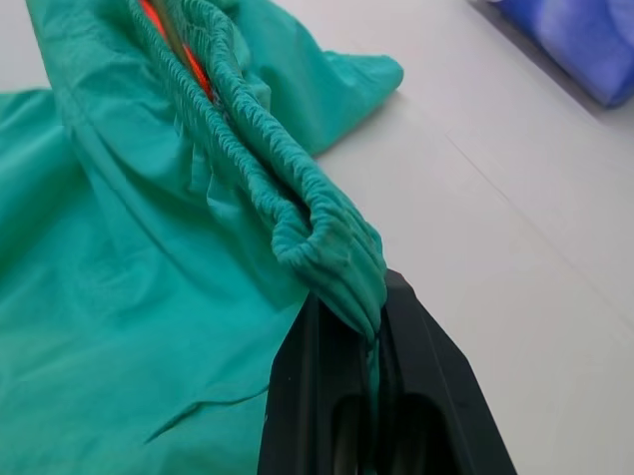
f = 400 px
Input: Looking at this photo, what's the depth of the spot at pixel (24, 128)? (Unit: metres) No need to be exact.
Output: 0.21 m
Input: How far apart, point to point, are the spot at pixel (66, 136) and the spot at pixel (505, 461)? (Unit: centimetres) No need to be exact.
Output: 22 cm
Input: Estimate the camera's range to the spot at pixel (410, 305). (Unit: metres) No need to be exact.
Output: 0.07 m
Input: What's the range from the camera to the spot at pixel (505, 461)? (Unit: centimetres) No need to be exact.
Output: 5 cm
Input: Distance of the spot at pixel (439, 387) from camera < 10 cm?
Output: Yes
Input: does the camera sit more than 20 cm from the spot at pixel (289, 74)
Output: Yes
